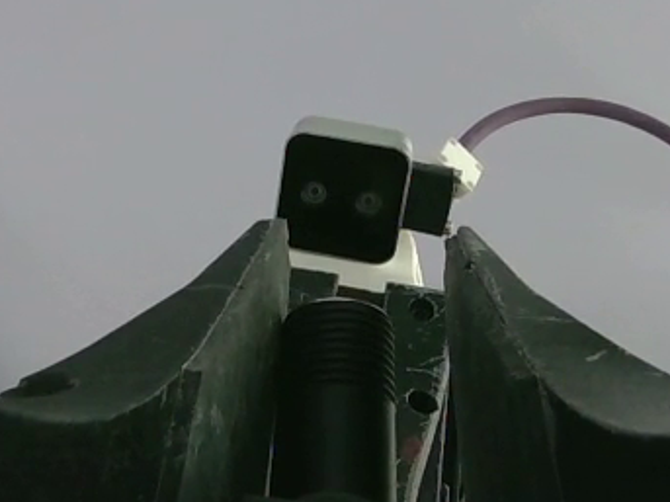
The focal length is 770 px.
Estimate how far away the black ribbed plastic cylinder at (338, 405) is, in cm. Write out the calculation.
Actual size ≈ 3.2 cm
Endpoints: (332, 492), (346, 299)
Size in the image = √((346 − 332)² + (492 − 299)²) = 194 px
Depth = focal length × actual size / size in the image = 770 × 3.2 / 194 = 12.7 cm
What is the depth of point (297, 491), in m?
0.119
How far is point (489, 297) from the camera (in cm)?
10.3
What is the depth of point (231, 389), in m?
0.089
